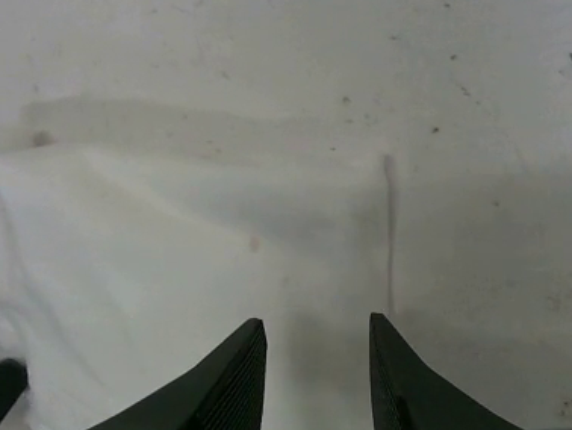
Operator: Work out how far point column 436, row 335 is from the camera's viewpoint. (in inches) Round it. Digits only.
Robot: 6
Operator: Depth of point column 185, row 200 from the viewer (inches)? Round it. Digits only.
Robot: 7
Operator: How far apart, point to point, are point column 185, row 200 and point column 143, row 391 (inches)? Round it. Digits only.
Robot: 3
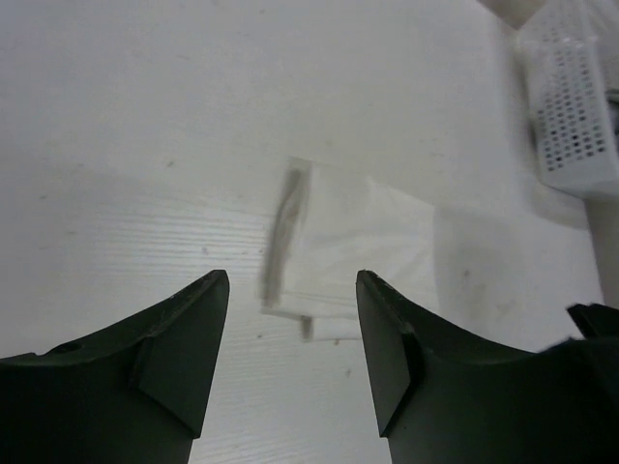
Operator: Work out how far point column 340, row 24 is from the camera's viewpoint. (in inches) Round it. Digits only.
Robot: 15
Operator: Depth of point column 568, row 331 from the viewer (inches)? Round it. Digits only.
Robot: 21
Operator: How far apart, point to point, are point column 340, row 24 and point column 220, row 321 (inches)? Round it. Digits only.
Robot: 14
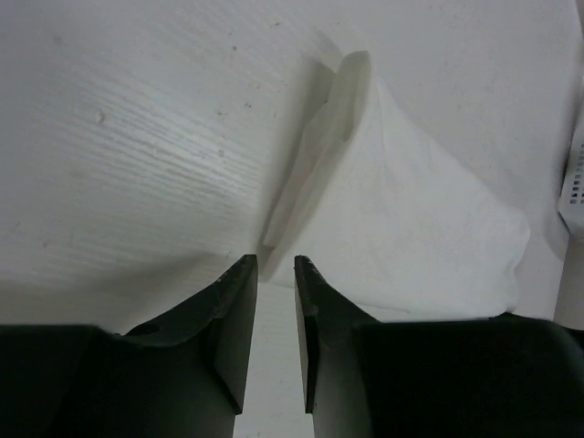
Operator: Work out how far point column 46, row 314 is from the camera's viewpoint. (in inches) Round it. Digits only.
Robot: 5
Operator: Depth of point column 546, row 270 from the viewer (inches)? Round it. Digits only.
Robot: 23
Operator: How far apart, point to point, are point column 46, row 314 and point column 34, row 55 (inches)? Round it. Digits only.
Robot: 3
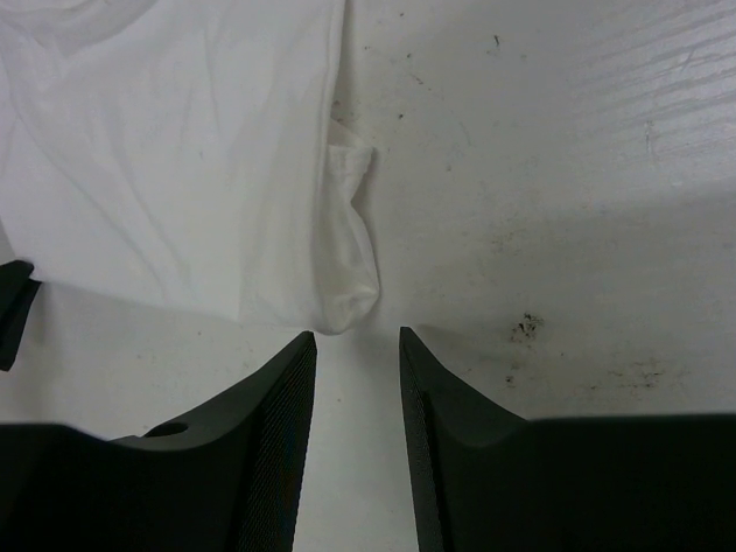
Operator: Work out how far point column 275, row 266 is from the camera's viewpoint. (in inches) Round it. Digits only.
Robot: 7
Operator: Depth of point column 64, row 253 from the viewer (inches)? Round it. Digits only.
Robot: 13
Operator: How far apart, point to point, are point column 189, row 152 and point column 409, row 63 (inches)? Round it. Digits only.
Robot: 5
